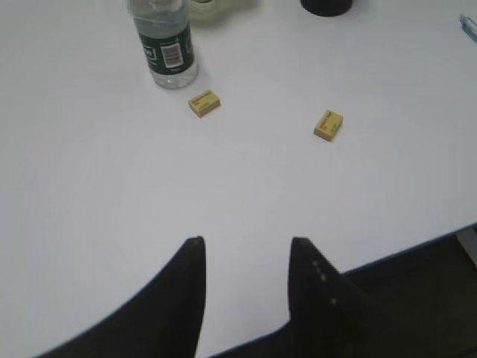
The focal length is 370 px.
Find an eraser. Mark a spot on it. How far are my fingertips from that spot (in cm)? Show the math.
Where the fingertips would meet: pixel (245, 263), depth: about 12.0 cm
Eraser: pixel (204, 104), depth: about 43.0 cm
Forward = object depth - fingertip depth = 43.0 - 12.0 = 31.0 cm
Right of the fingertips: about -4.3 cm
Down from the fingertips: about -10.6 cm
Total distance = sqrt(forward^2 + right^2 + down^2) = sqrt(31.0^2 + (-4.3)^2 + (-10.6)^2) = 33.0 cm
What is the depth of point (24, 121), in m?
0.434
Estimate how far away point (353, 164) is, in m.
0.397
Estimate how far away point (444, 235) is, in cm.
35.3
